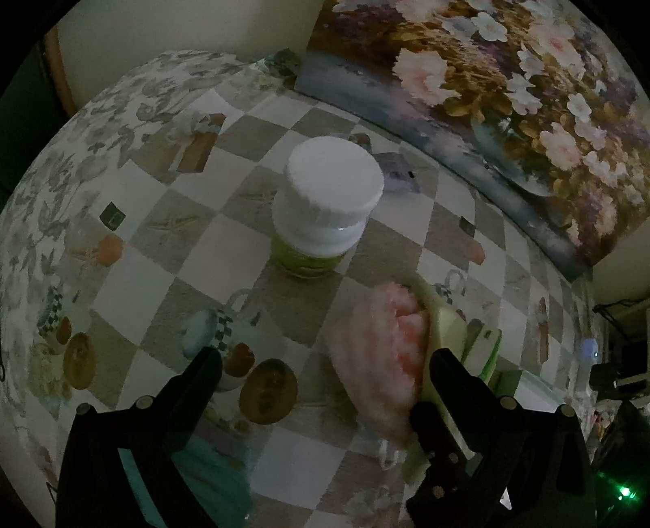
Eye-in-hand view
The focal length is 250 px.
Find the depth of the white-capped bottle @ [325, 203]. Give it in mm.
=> About 109 millimetres from the camera.
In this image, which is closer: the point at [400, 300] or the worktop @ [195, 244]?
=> The point at [400, 300], it seems.
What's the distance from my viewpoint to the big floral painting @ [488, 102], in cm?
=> The big floral painting @ [488, 102] sits about 19.7 centimetres away.
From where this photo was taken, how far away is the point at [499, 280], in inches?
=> 9.9 inches from the camera.
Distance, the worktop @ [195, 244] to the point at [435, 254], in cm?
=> Approximately 22.8 centimetres.
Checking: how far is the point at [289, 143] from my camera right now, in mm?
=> Estimated at 244 millimetres.
